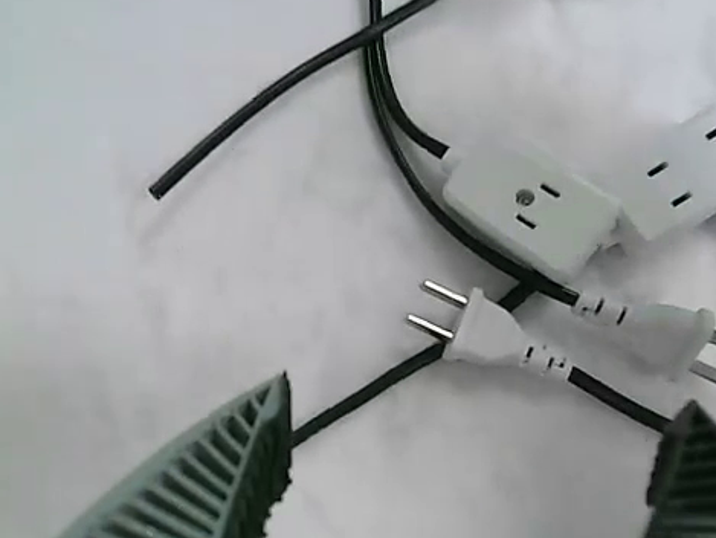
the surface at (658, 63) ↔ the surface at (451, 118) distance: 2.7 in
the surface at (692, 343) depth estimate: 8.3 in
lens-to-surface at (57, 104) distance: 8.7 in
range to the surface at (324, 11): 8.9 in
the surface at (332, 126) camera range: 8.7 in
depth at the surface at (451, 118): 8.7 in
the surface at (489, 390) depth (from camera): 8.3 in
